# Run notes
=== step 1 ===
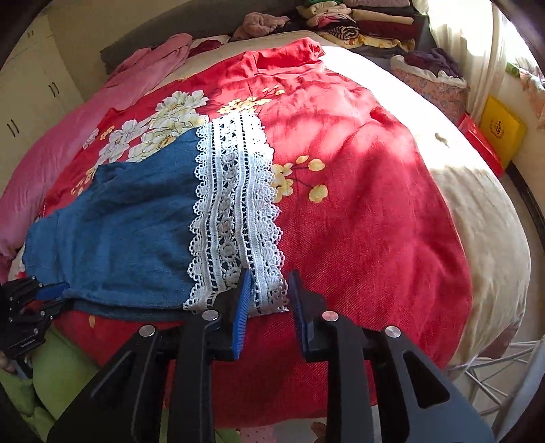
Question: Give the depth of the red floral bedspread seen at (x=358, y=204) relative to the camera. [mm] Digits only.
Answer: 149

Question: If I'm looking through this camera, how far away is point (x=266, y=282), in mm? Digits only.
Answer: 130

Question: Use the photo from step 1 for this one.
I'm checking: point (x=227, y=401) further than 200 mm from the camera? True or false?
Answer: False.

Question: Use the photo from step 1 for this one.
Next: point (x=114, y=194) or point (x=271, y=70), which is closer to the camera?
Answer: point (x=114, y=194)

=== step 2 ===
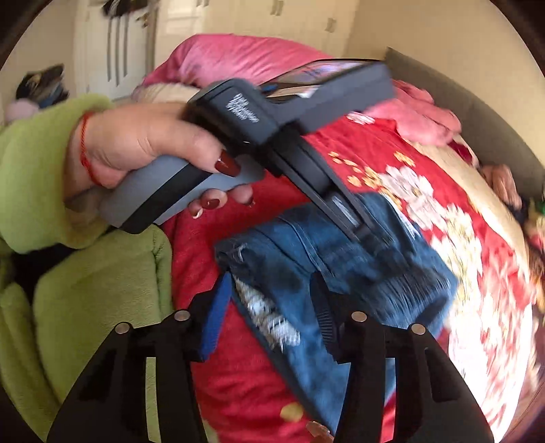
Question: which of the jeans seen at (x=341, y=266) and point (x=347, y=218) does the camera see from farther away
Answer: jeans seen at (x=341, y=266)

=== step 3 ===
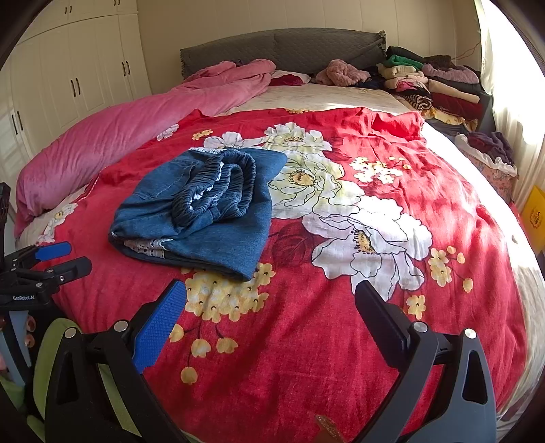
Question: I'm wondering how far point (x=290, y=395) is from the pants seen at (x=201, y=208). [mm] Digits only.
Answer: 182

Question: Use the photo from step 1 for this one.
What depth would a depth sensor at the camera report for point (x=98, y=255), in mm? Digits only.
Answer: 181

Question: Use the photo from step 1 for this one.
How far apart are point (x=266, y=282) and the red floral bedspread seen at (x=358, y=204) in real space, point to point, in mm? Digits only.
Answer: 89

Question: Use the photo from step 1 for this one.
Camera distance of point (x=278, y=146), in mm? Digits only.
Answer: 208

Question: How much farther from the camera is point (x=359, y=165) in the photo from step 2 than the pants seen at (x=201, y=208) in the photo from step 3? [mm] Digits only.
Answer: 138

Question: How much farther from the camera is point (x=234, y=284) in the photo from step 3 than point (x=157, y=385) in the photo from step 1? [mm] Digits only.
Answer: 139

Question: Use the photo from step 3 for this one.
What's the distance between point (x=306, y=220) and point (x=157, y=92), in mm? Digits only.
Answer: 3153

